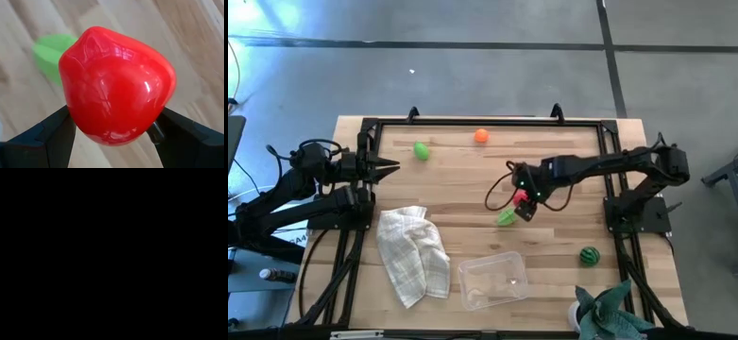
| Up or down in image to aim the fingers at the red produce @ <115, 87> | up |
